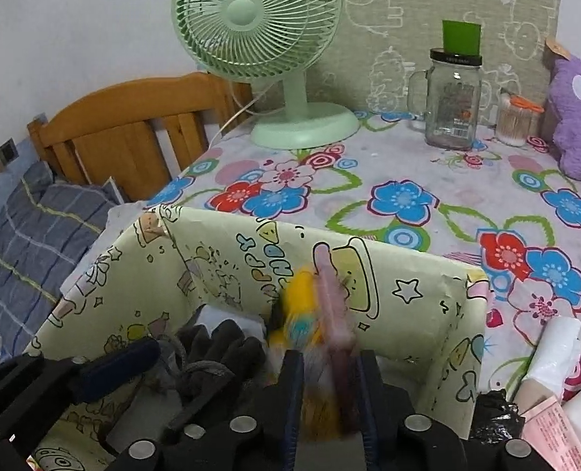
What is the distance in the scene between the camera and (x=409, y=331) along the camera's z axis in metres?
0.156

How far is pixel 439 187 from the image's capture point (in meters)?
0.348

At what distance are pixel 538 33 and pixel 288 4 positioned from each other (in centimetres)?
40.6

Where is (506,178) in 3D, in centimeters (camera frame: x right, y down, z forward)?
(27.0, -8.2, 35.0)

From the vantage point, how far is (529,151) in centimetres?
40.5

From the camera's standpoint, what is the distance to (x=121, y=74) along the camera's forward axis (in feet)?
2.288

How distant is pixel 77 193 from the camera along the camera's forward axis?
2.778 feet

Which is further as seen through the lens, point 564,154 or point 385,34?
point 385,34

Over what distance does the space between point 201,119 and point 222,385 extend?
678mm

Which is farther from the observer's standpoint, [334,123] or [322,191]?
[334,123]

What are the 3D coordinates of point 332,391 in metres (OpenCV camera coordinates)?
(0.015, 0.059, 0.114)

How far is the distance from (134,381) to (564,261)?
1.241 feet

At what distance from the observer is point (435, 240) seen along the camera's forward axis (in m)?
0.281

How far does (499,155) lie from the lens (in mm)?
398

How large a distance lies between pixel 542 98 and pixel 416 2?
0.270 meters

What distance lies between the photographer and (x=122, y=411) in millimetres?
183

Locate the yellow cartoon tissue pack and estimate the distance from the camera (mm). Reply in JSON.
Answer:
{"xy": [314, 334], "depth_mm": 128}

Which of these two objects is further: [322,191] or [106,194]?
[106,194]
